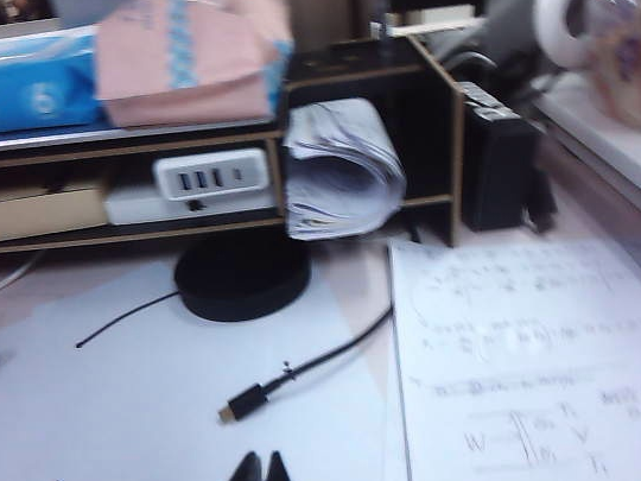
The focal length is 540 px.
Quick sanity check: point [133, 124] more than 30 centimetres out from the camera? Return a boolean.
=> true
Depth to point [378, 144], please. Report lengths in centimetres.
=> about 35 centimetres
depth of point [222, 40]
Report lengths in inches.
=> about 13 inches
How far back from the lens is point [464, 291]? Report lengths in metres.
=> about 0.37 metres
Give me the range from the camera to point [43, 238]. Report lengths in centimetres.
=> about 40 centimetres
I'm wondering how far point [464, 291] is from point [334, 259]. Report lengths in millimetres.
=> about 103 millimetres
